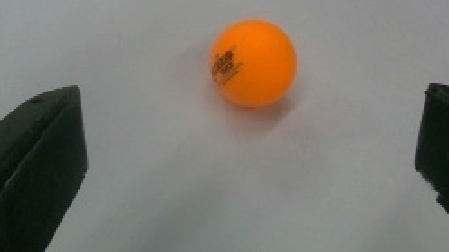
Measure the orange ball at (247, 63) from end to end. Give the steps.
Real span: about 3.8 cm
Edge pixels: (209, 63), (296, 63)
Span in the image = 296 - 209 = 87 px
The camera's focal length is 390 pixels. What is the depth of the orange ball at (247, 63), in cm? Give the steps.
Distance from the camera = focal length * real span / span in the image = 390 * 3.8 / 87 = 17.0 cm
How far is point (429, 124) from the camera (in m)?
0.075
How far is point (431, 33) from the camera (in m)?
0.243
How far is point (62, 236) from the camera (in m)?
0.142
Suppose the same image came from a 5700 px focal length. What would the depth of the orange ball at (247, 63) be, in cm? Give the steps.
Distance from the camera = focal length * real span / span in the image = 5700 * 3.8 / 87 = 249.0 cm
